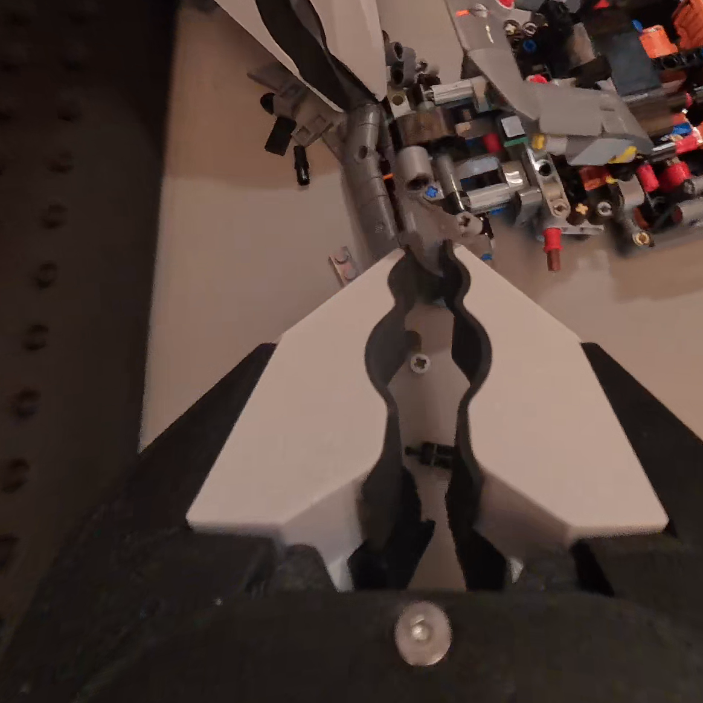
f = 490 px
(1) Find the depth of point (67, 609).
Solution: 6.4cm
(2) Point (279, 390) is how far from point (593, 404)?
Solution: 5.3cm
(3) From the camera, how far is point (251, 507)?
Solution: 7.1cm
(4) Tell me how far into the scene point (593, 404) sits, measured from the camera.
Solution: 7.7cm
(5) what's the real distance point (445, 178) to point (251, 507)
Solution: 14.2cm
(6) camera to point (445, 178) distance pls
Solution: 17.3cm
(7) Which of these two is further from the camera: point (279, 390), point (6, 543)?
Solution: point (6, 543)
